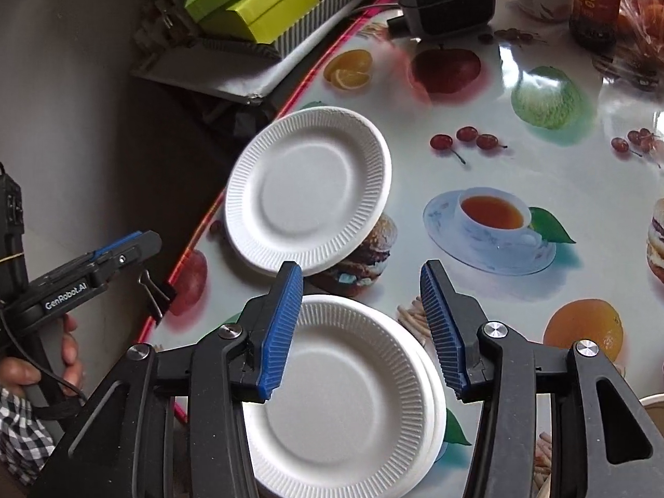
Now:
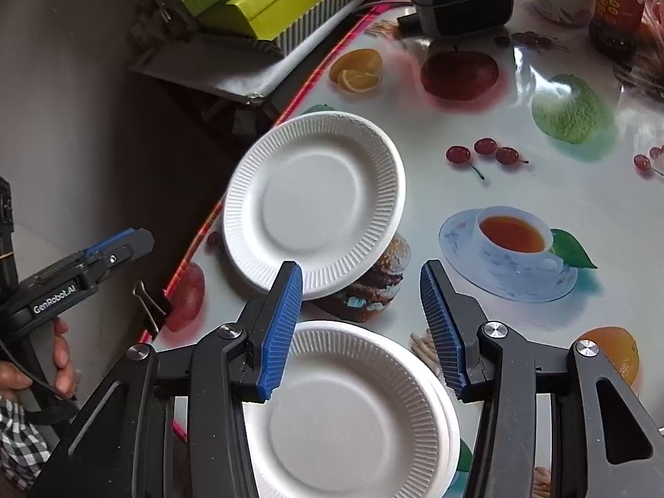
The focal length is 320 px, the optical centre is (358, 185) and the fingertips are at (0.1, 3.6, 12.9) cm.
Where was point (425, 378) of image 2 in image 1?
[413, 349]
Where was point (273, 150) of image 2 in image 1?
[271, 144]
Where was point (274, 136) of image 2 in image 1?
[272, 131]
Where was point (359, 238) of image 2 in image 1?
[349, 219]
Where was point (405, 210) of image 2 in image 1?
[391, 193]
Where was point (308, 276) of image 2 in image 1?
[303, 257]
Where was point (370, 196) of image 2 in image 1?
[360, 181]
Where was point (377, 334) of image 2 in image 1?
[366, 306]
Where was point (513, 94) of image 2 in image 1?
[496, 86]
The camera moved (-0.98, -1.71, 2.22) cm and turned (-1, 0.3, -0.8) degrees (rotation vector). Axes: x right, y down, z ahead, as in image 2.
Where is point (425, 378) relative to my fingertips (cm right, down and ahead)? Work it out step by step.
In image 1: (413, 349)
Lens distortion: too large to triangulate
Depth by eye ≈ 16.8 cm
Right of the camera ≈ 4.1 cm
Down from the camera ≈ 11.8 cm
From the fingertips = (right, down, depth) − fingertips = (4.1, 11.8, 16.8) − (0.1, 3.6, 12.9) = (4.0, 8.2, 3.9) cm
Between the fingers? no
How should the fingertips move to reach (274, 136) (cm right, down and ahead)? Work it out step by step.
In image 1: (272, 131)
Lens distortion: too large to triangulate
Depth by eye ≈ 31.2 cm
Right of the camera ≈ -8.5 cm
Down from the camera ≈ -4.9 cm
From the fingertips = (right, down, depth) − fingertips = (-8.5, -4.9, 31.2) − (0.1, 3.6, 12.9) = (-8.6, -8.5, 18.3) cm
Between the fingers? no
